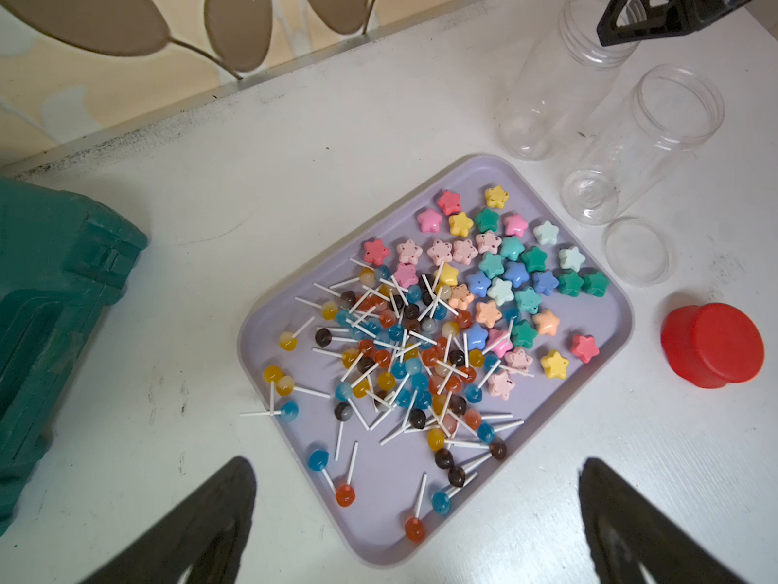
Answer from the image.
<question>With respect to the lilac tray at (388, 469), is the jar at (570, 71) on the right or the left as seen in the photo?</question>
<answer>right</answer>
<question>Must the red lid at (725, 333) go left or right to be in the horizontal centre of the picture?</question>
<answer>left</answer>
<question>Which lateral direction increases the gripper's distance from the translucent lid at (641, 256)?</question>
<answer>left</answer>
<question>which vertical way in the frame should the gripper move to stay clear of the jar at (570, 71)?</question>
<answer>down</answer>
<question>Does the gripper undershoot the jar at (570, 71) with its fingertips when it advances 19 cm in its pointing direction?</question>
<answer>yes</answer>
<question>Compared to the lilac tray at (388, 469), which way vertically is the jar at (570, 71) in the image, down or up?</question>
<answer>up</answer>
